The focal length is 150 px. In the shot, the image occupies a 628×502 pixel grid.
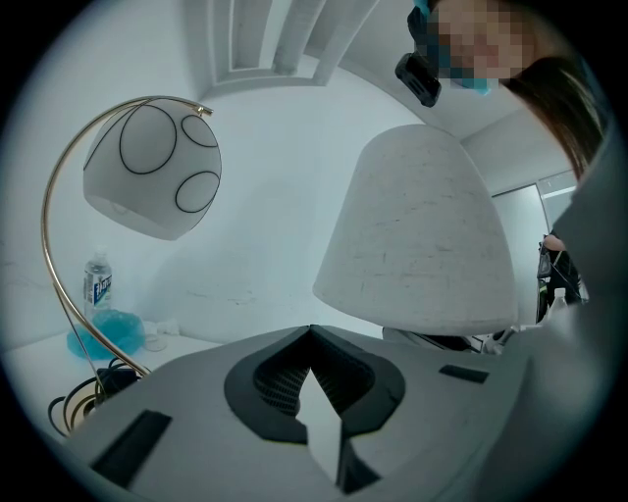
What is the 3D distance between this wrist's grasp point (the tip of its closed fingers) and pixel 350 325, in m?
0.415

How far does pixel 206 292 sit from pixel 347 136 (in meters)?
0.757

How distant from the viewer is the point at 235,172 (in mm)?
373

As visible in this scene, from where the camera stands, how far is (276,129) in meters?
0.432

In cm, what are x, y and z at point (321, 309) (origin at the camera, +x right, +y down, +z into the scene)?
(2.0, 17.4, 42.8)

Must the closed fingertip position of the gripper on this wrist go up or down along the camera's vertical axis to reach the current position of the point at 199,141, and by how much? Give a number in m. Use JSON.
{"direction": "up", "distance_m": 0.133}

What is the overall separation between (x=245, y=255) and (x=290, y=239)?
12.9 centimetres

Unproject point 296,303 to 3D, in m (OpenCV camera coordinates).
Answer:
(-0.050, 0.147, 0.404)

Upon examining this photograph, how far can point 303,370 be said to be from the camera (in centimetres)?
9.4

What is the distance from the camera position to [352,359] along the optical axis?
6.2cm

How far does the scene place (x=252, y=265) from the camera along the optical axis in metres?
0.371

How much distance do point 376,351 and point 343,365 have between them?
0.019m

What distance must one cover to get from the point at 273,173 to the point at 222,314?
0.429 meters

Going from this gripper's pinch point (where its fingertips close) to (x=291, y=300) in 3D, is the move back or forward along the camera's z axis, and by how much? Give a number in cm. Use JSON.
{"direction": "forward", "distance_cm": 29.0}

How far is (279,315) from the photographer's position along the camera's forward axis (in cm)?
38.6

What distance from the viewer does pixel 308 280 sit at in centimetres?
42.0

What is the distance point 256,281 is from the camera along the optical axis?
372 millimetres

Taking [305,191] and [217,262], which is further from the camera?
[305,191]

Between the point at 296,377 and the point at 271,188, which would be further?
the point at 271,188

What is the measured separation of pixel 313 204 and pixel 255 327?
0.397 metres

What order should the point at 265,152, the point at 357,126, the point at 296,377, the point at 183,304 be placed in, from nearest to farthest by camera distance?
the point at 296,377 < the point at 183,304 < the point at 265,152 < the point at 357,126

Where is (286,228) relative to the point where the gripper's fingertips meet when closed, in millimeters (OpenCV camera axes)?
(-88, -117, 299)

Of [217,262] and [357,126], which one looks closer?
[217,262]

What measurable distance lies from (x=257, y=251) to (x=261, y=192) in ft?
0.557

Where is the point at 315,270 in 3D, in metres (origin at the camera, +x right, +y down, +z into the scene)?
(0.002, 0.054, 0.429)

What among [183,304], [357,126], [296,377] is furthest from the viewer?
[357,126]

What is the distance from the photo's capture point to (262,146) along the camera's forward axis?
40.9 centimetres
